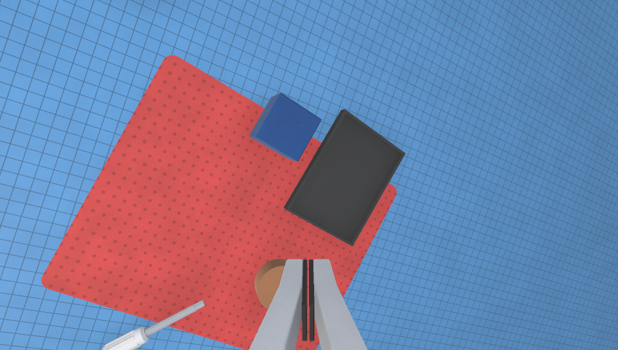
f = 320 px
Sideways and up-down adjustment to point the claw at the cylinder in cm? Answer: 4.7 left; 12.1 down
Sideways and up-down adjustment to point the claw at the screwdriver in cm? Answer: 18.1 left; 16.0 down
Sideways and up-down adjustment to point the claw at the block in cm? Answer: 2.4 left; 6.3 up
